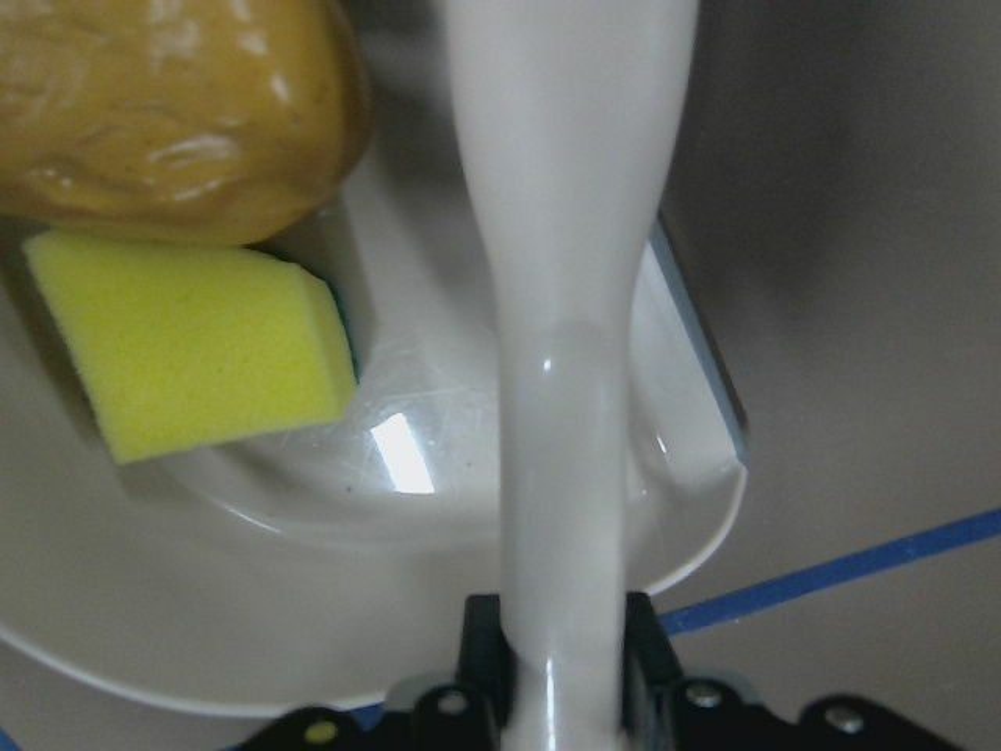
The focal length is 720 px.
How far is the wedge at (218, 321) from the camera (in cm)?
15.1
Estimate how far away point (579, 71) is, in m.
0.11
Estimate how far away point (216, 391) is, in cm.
15.7
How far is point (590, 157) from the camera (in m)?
0.12
